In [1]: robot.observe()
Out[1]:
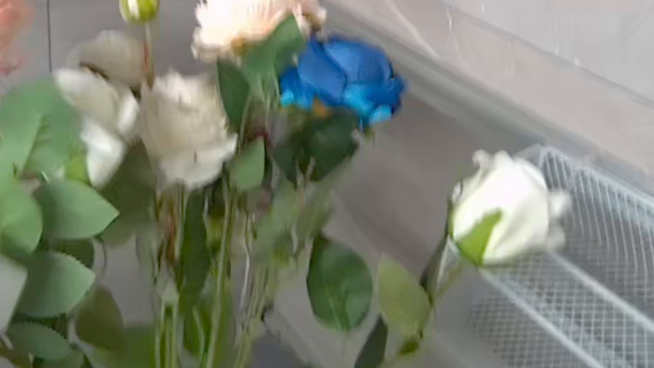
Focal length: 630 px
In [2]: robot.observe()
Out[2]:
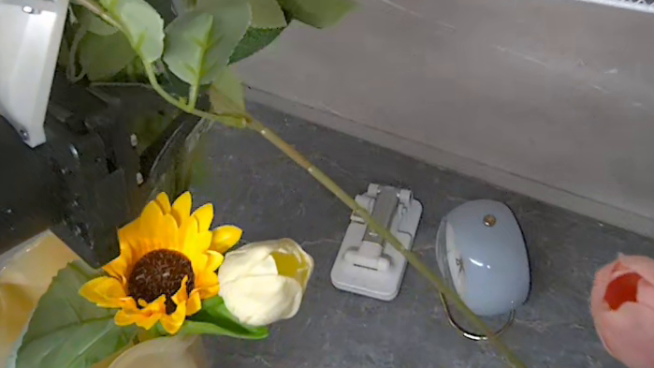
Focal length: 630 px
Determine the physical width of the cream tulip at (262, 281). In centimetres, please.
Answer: 3.8
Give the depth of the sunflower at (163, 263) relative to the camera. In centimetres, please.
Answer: 32.1
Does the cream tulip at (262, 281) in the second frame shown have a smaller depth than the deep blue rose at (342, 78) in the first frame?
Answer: Yes.
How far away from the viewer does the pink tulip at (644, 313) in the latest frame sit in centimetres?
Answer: 21.1
